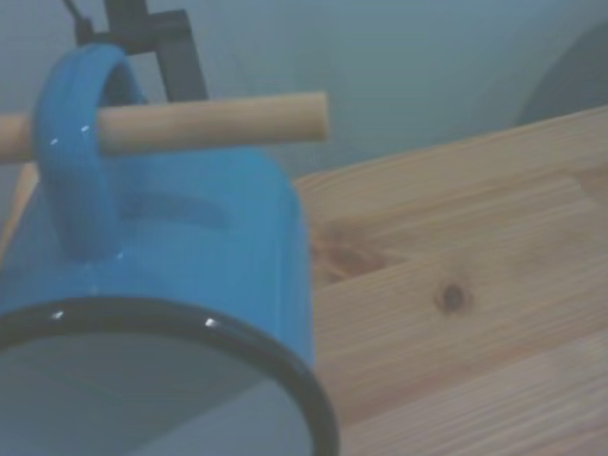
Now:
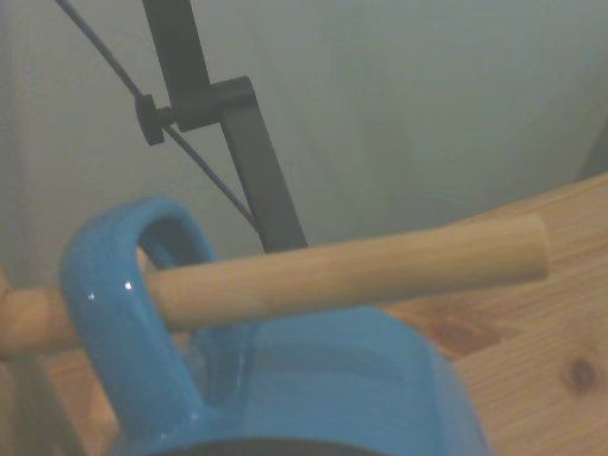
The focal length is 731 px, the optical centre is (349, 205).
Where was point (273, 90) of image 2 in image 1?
[215, 30]
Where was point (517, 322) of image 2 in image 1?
[405, 251]
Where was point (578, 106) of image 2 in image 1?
[508, 77]
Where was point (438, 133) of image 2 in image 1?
[373, 89]
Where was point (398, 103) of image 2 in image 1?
[337, 56]
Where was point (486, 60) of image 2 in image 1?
[423, 23]
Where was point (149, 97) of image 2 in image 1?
[88, 20]
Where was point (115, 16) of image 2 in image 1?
out of view
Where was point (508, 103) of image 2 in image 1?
[441, 67]
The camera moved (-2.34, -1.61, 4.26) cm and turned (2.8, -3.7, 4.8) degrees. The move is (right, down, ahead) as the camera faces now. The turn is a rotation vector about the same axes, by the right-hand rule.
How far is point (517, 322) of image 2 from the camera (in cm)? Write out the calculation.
Same point in image 1: (405, 251)
Lens distortion: small
Without the rotation = (405, 251) rotated by (-2.8, 3.7, -4.8) degrees = (458, 281)
Disparity in x = 458 - 517 = -59 px
Pixels from centre = 458 - 349 = 109 px
Depth = (focal length * move right - pixels from centre * move ahead) / disparity = (731 * (-2.34) - 109 * 4.26) / (-59) = (-1710.54 - 464.34) / (-59) = -2174.88 / (-59) = 36.9 cm
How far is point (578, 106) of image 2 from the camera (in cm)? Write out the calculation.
Same point in image 1: (508, 77)
Lens distortion: small
Without the rotation = (508, 77) rotated by (-2.8, 3.7, -4.8) degrees = (547, 97)
Disparity in x = 547 - 578 = -31 px
Pixels from centre = 547 - 349 = 198 px
Depth = (focal length * move right - pixels from centre * move ahead) / disparity = (731 * (-2.34) - 198 * 4.26) / (-31) = (-1710.54 - 843.48) / (-31) = -2554.02 / (-31) = 82.4 cm
